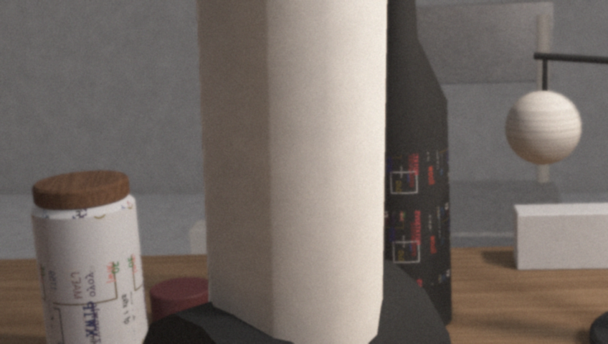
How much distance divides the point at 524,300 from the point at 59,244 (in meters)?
0.401

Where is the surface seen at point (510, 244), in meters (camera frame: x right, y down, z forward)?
(0.366, 0.129, 1.556)

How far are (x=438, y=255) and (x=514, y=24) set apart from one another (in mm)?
1253

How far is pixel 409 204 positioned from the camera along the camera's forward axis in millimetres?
693

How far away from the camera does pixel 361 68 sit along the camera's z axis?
1.138 ft

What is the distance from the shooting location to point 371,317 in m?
0.383

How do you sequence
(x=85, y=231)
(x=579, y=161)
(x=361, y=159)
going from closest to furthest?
1. (x=361, y=159)
2. (x=85, y=231)
3. (x=579, y=161)

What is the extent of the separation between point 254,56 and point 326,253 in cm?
8.5

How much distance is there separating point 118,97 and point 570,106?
11.436ft

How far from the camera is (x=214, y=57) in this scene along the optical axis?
1.147 feet

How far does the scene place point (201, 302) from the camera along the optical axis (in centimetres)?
73.3

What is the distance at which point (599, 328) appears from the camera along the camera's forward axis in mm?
673

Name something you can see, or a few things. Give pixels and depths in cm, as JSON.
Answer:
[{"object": "jar", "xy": [89, 259], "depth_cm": 64.2}]

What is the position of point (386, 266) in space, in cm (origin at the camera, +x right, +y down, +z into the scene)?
(4.0, 4.6, 42.5)

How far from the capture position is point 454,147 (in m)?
3.694

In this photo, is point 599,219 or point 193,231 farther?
point 193,231

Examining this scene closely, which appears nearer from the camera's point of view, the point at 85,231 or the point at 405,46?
the point at 85,231

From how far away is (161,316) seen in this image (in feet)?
2.401
